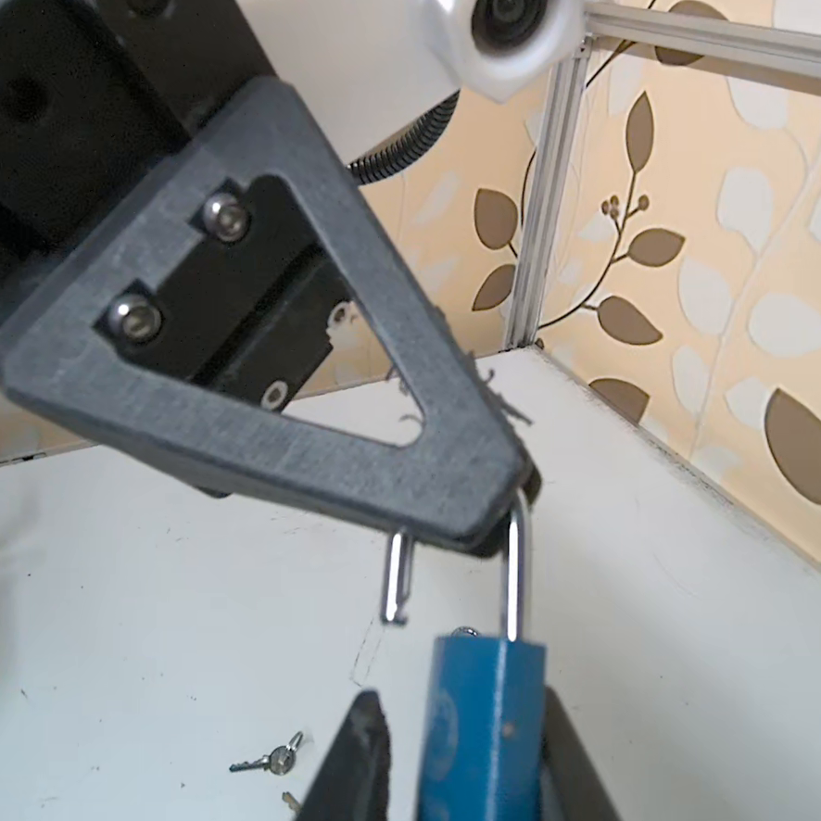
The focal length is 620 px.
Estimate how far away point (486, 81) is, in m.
0.144
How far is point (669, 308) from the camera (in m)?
0.754
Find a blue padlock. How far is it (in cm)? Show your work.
Location: (483, 769)
Edge pixels: (431, 684), (543, 693)
Apparent span = √((543 - 431)² + (693 - 684)²) = 112 px
Actual span ≈ 1.5 cm
Distance from the camera = focal length × actual span / apparent span = 620 × 1.5 / 112 = 8.3 cm
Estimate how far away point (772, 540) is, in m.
0.637
